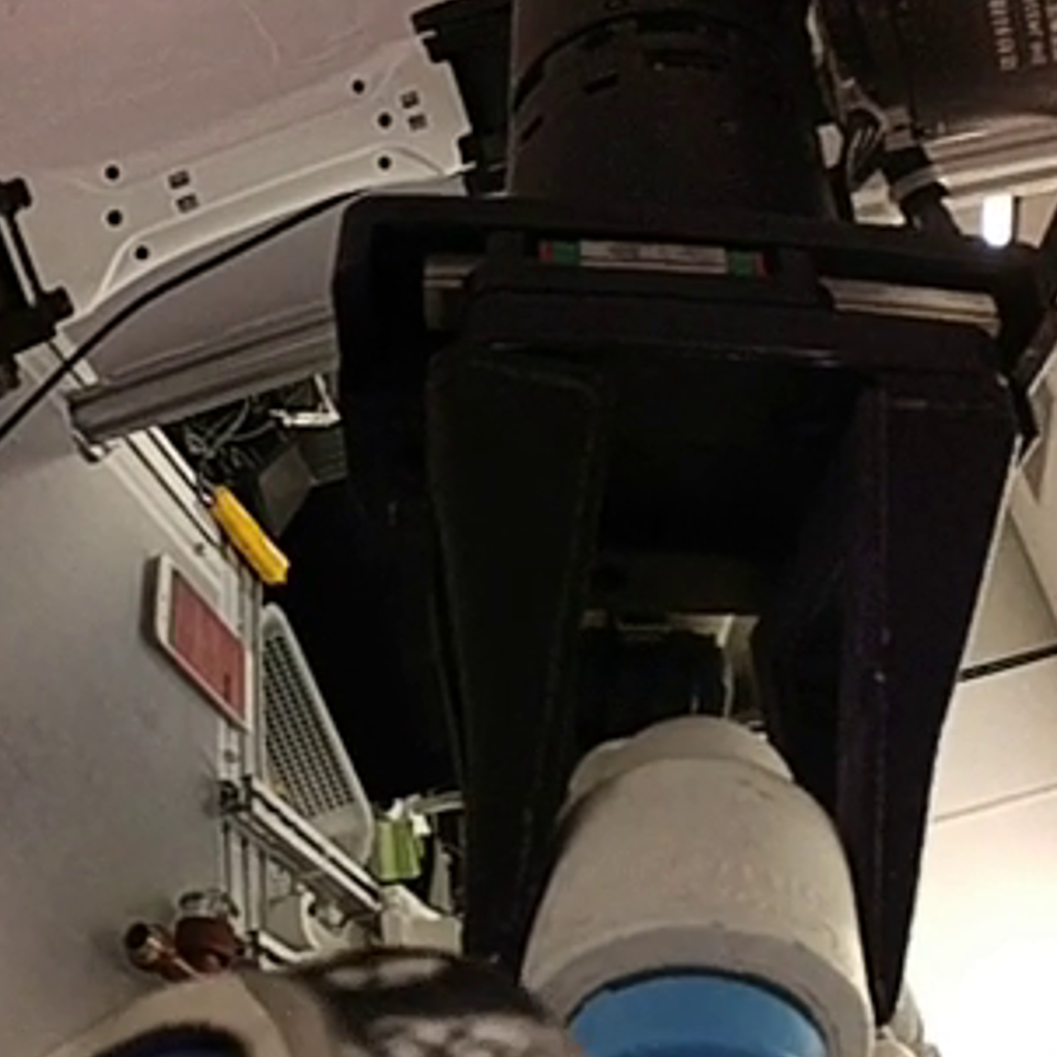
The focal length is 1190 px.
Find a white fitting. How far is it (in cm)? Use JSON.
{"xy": [701, 866], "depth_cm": 11.5}
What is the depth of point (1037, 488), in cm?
466.0
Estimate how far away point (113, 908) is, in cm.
64.6
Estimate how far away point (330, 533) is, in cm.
157.5
